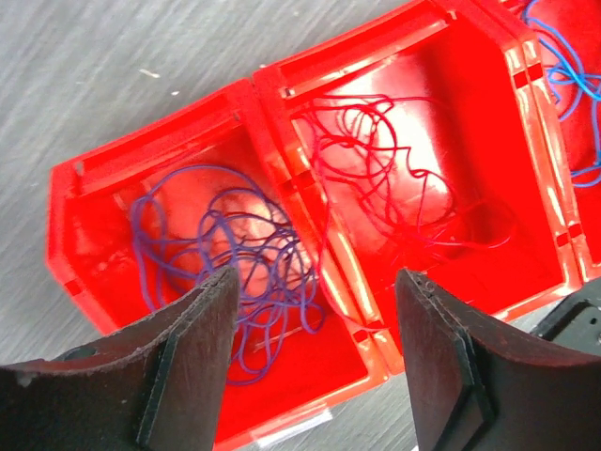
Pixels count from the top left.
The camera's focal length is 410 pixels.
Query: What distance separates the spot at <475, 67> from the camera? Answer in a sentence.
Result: The spot at <475, 67> sits about 21.0 cm away.
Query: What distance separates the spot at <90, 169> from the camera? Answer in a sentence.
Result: The spot at <90, 169> sits about 22.7 cm away.
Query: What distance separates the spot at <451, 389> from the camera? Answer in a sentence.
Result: The spot at <451, 389> sits about 8.2 cm away.
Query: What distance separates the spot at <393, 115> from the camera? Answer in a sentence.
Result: The spot at <393, 115> sits about 26.0 cm away.
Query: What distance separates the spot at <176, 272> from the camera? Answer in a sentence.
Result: The spot at <176, 272> sits about 27.0 cm away.
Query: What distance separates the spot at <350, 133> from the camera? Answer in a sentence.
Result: The spot at <350, 133> sits about 26.2 cm away.
